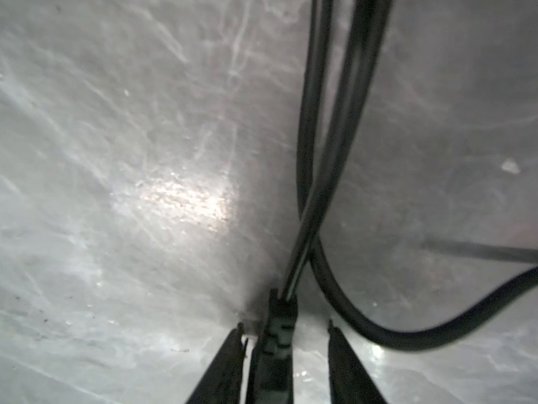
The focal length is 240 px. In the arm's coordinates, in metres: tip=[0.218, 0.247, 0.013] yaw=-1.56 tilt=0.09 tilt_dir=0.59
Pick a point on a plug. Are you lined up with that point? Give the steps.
Plug: pixel (270, 366)
Going straight down, the gripper lands at: (280, 329)
Error right in the picture ≈ -0.003 m
Error up in the picture ≈ 0.011 m (measured parallel to the ground, though from here the point appears below the landing spot)
Picture right, in the arm's axes = (cos(yaw), sin(yaw)) = (cos(-1.56), sin(-1.56)) = (0.011, -1.000)
Picture up, in the arm's axes = (-sin(yaw), cos(yaw)) = (1.000, 0.011)
Move = error right × picture right + error up × picture up = -0.003 × (0.011, -1.000) + 0.011 × (1.000, 0.011) = (0.011, 0.003) m
Target = tip + move = (0.218, 0.247) + (0.011, 0.003) = (0.229, 0.250) m
Distance to move = √(0.011² + 0.003²) = 0.011 m
Lined up (within 0.02 m)? 0.011 < 0.02, so yes
